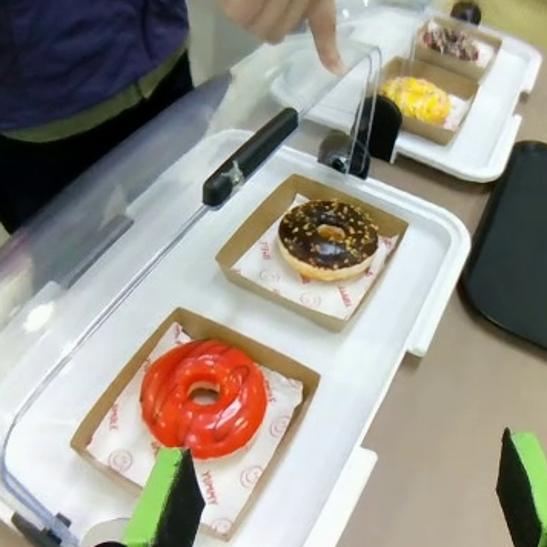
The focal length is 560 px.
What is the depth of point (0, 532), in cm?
33.7
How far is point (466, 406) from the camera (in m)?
0.445
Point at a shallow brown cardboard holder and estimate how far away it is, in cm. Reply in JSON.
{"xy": [202, 329], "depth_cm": 43.6}
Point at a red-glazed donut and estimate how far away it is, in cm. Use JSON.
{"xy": [215, 429], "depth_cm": 37.1}
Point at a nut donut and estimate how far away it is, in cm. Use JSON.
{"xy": [328, 237], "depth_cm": 51.2}
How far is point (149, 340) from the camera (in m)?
0.421
